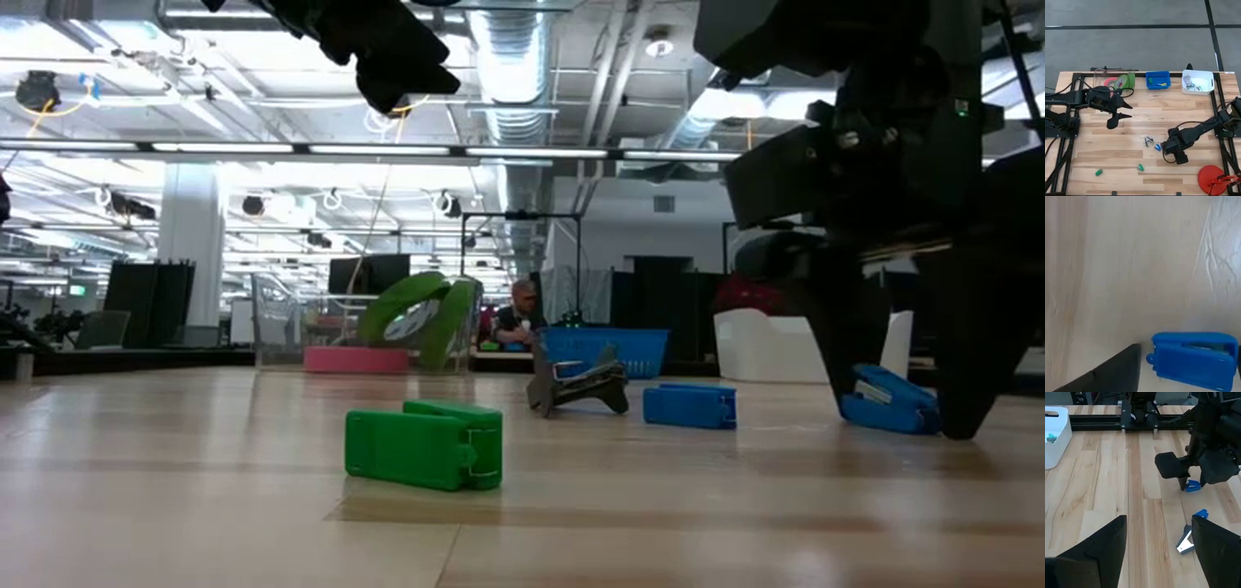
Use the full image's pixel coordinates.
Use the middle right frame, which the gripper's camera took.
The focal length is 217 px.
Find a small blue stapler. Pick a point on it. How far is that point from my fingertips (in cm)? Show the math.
Where the fingertips would meet: pixel (1190, 353), depth: about 10.9 cm
Small blue stapler: pixel (1194, 361), depth: about 9.1 cm
Forward = object depth - fingertip depth = 9.1 - 10.9 = -1.8 cm
Right of the fingertips: about 0.0 cm
Down from the fingertips: about 0.0 cm
Straight-line distance = sqrt(forward^2 + right^2 + down^2) = sqrt((-1.8)^2 + 0.0^2 + 0.0^2) = 1.8 cm
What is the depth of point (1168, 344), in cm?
9.5
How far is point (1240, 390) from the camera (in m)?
0.115
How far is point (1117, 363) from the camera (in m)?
0.082
